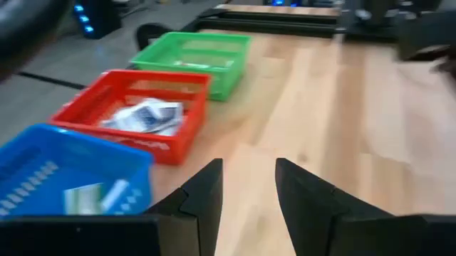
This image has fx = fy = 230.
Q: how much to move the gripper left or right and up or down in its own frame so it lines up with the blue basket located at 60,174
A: Left by 20.0 cm; down by 7.9 cm
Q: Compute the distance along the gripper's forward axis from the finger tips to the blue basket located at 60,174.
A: Approximately 12.7 cm
